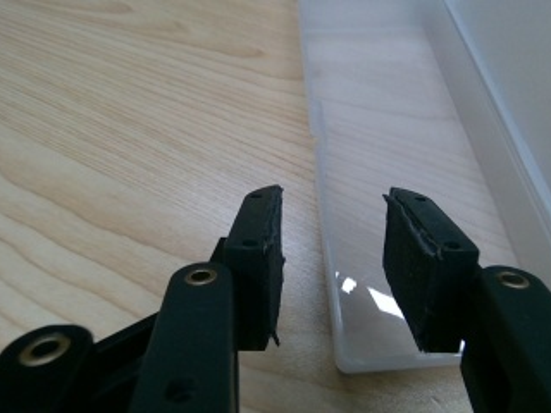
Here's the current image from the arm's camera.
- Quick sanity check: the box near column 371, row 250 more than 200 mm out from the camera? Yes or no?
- no
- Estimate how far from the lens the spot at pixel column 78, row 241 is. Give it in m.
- about 0.138 m
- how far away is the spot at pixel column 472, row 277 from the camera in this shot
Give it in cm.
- about 6.9 cm
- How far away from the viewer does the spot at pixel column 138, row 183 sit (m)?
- about 0.151 m
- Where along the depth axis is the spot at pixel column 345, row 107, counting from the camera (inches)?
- about 6.6 in
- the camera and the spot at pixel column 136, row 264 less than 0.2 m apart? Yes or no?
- yes
